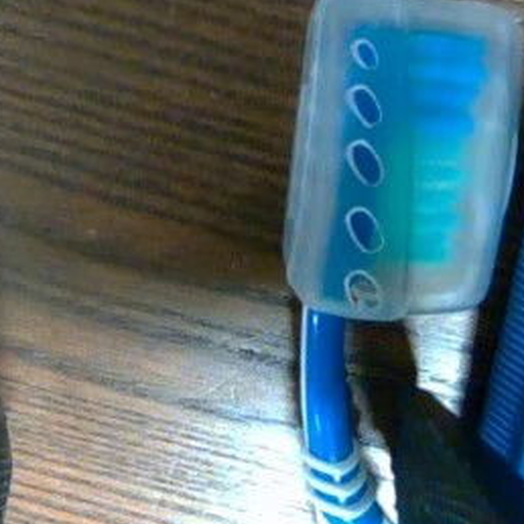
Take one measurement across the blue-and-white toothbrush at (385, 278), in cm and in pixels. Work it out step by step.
Actual size ≈ 2.5 cm
Edges: (286, 266), (484, 290)
Size in the image = √((484 − 286)² + (290 − 266)²) = 199 px
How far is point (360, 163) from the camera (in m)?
0.08
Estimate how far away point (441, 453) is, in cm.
7.4
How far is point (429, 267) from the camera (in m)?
0.08
